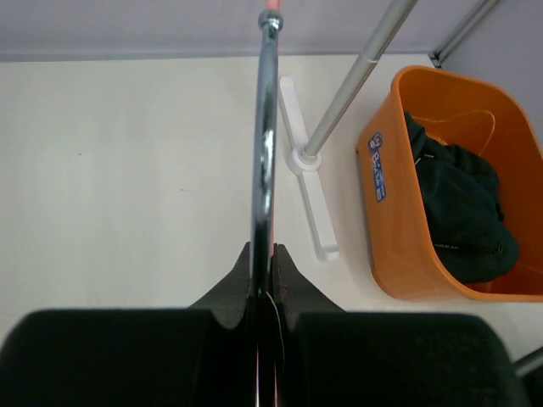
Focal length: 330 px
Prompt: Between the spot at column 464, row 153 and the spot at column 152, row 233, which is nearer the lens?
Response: The spot at column 152, row 233

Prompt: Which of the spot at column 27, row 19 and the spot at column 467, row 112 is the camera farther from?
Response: The spot at column 467, row 112

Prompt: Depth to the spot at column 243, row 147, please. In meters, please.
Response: 0.583 metres

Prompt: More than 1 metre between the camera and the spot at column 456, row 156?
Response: No

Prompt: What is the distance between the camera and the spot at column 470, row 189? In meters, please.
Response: 0.535 metres

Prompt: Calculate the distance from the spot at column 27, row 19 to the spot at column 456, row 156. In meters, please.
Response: 0.772 metres

